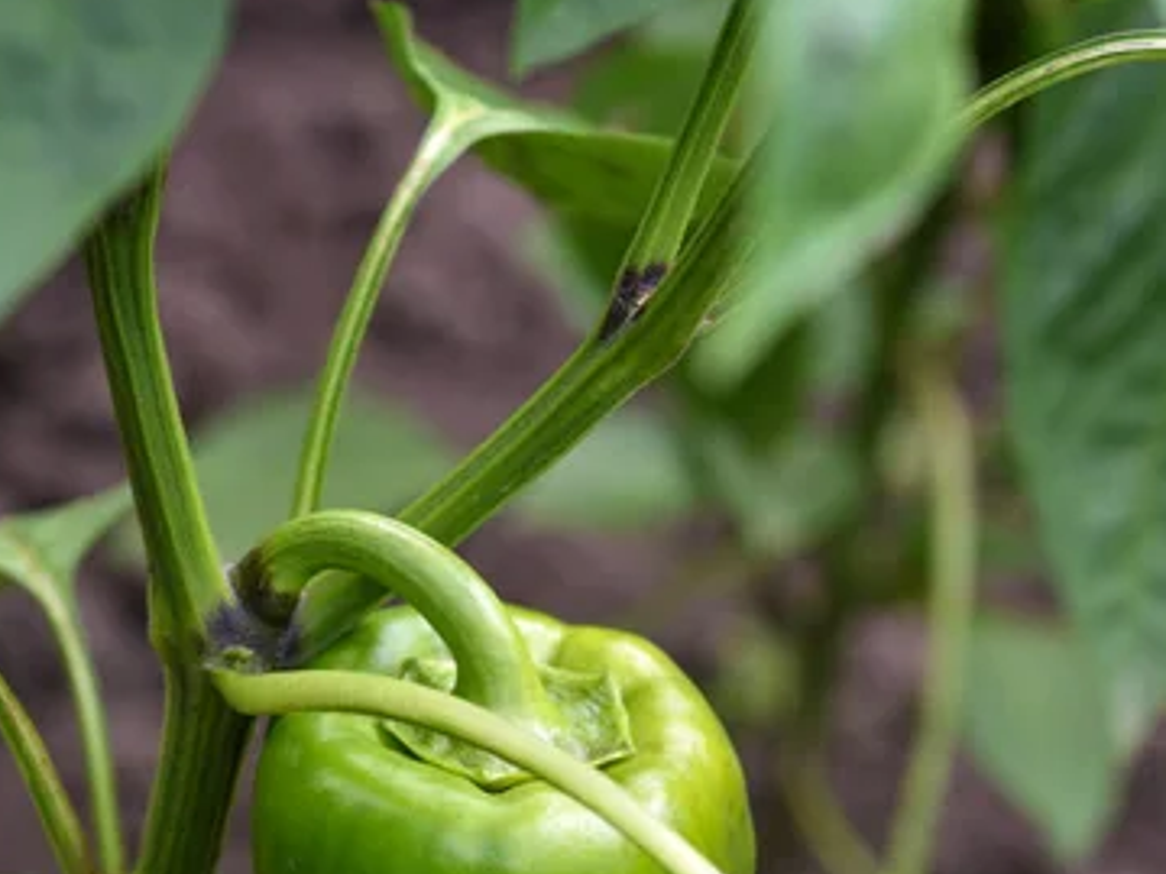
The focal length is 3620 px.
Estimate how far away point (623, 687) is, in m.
0.49
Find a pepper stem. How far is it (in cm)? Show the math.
Location: (406, 581)
Edges: (267, 538), (555, 713)
Span in the image = sqrt((555 - 267)^2 + (713 - 538)^2) = 337 px
Real span: about 4.3 cm
Depth = focal length * real span / span in the image = 3620 * 4.3 / 337 = 46.2 cm
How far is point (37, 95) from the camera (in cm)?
39.6
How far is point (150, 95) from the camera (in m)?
0.40
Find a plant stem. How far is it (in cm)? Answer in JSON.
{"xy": [170, 558], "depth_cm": 47.5}
